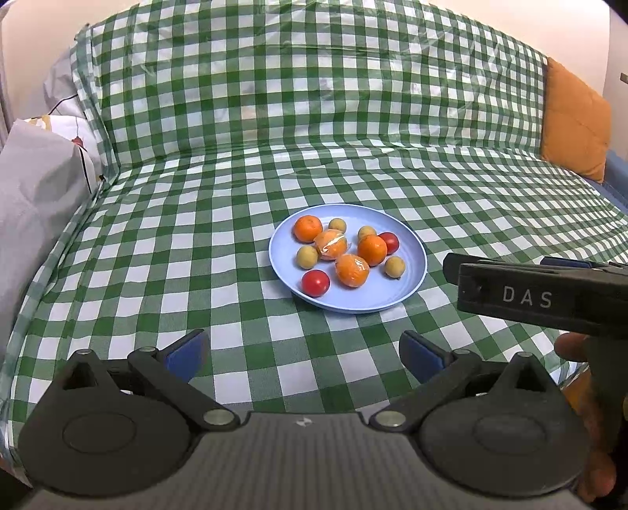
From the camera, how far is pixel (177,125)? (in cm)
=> 55.7cm
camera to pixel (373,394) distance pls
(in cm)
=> 24.3cm
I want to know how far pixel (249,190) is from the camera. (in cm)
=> 49.4cm
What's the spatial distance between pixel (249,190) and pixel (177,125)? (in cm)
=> 27.0cm
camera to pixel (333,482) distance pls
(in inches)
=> 1.6in
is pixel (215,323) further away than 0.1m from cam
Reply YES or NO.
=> YES
